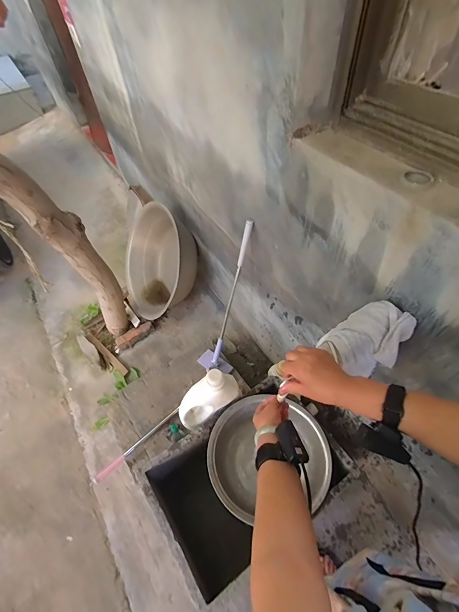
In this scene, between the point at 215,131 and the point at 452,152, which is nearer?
the point at 452,152

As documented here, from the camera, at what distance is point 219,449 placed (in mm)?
1121

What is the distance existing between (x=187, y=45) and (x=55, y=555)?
2.032 m

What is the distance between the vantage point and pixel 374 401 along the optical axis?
459 millimetres

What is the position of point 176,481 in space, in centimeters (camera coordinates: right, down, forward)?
(-19.4, 64.9, 112.4)

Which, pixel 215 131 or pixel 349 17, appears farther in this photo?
pixel 215 131

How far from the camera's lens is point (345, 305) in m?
0.854

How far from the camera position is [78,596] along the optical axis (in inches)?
49.86

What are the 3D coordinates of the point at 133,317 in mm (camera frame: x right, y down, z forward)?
(-603, 71, 1912)

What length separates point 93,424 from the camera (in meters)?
1.653

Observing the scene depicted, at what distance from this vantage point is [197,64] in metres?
0.916

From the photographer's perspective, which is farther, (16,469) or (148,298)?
(148,298)

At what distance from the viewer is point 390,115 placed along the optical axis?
0.678 m

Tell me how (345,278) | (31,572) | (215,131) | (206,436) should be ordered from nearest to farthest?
(345,278) → (215,131) → (206,436) → (31,572)

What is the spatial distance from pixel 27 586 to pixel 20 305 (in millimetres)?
1710

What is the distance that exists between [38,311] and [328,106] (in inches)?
89.57

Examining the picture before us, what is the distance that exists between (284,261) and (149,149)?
1165 mm

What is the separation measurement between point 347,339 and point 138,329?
57.71 inches

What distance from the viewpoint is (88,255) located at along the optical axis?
1.409 metres

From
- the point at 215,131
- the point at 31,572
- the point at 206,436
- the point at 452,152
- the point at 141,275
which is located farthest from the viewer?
the point at 141,275

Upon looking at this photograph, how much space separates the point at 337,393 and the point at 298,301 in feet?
1.987

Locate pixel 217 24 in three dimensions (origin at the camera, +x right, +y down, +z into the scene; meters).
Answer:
(-0.030, -0.707, 0.763)

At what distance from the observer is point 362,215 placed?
25.64 inches
